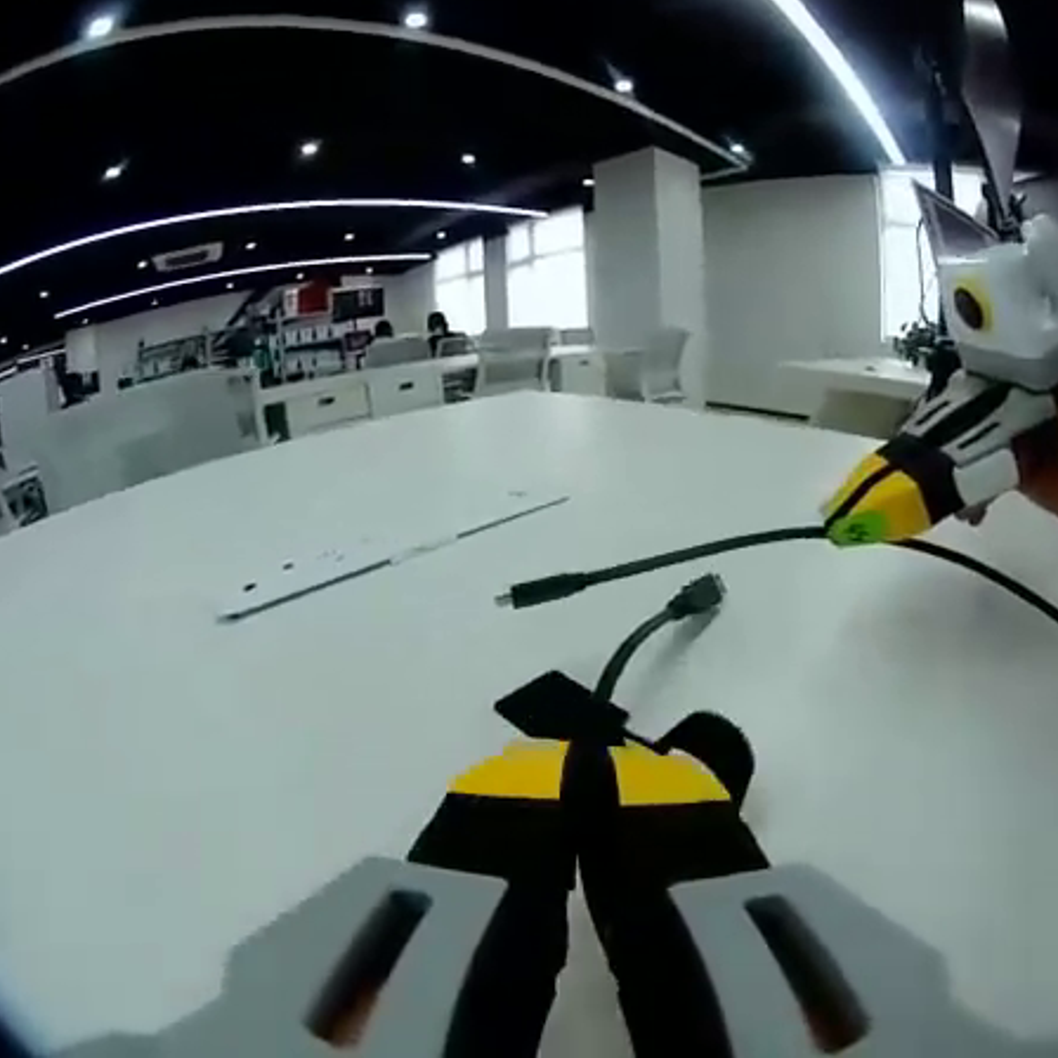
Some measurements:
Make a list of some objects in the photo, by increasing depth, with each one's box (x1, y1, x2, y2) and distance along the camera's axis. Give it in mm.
white desk: [779, 357, 928, 437]; 1785 mm
office chair: [475, 328, 555, 397]; 2469 mm
office chair: [607, 326, 687, 404]; 3375 mm
office chair: [364, 335, 430, 368]; 3537 mm

